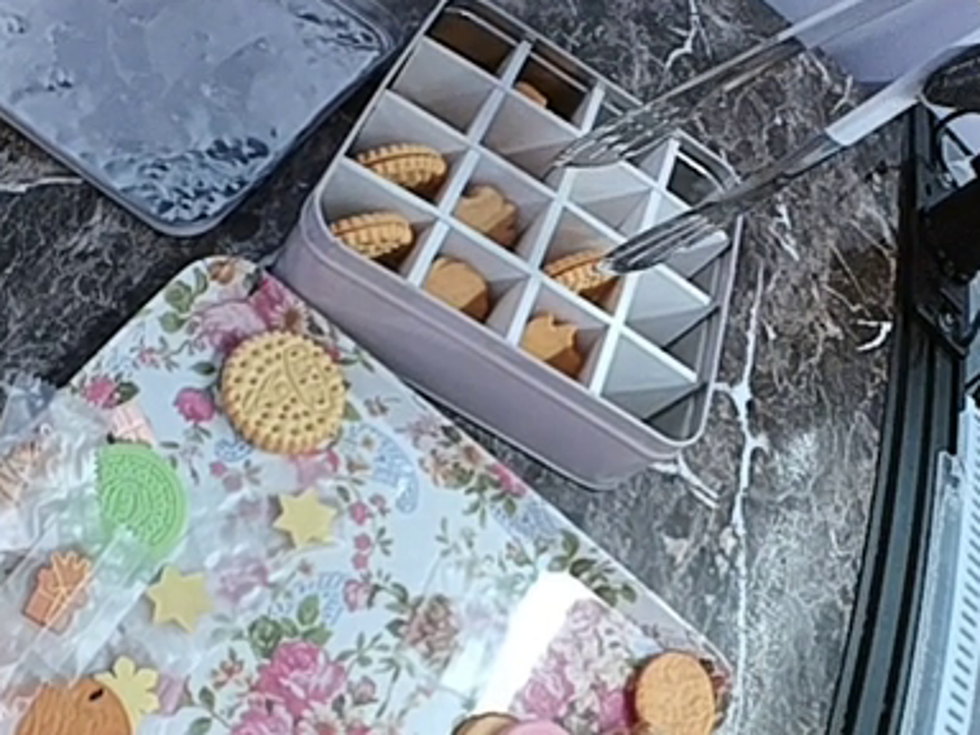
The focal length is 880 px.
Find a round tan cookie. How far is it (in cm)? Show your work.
Position in the image: (282, 381)
Endpoints: (220, 393), (345, 393)
Size in pixels = 345 − 220 = 125 px
Physical size ≈ 4.8 cm
Depth = focal length × physical size ÷ size in pixels = 880 × 4.8 ÷ 125 = 33.8 cm
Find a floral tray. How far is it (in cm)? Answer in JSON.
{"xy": [338, 657], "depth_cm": 31.1}
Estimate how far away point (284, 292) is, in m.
0.335
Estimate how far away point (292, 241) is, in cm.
32.3
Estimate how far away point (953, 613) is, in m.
0.462
